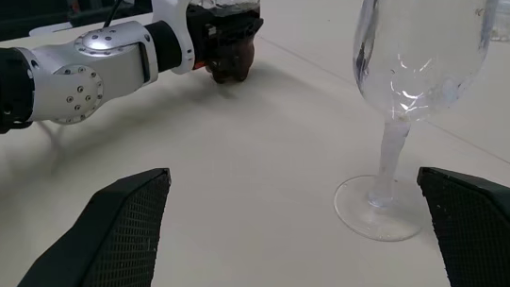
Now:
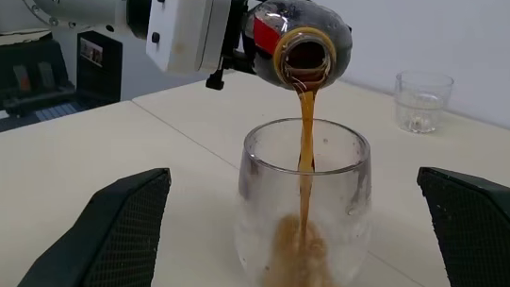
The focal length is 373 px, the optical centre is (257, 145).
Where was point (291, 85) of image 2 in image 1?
moved
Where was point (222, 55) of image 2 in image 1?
moved
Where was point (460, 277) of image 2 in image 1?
on the gripper
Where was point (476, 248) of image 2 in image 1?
on the gripper
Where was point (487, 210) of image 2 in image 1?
on the gripper
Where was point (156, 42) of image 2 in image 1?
moved
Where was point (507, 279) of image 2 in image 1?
on the gripper
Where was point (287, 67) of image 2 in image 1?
moved
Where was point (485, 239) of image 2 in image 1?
on the gripper
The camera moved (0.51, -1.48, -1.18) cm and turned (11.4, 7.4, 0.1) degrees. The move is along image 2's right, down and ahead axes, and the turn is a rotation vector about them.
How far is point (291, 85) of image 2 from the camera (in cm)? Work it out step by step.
In image 1: it moved, so can't triangulate
Estimated depth ~ 18.5 cm
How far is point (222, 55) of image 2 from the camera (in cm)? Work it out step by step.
In image 1: it moved, so can't triangulate
Estimated depth ~ 21.9 cm
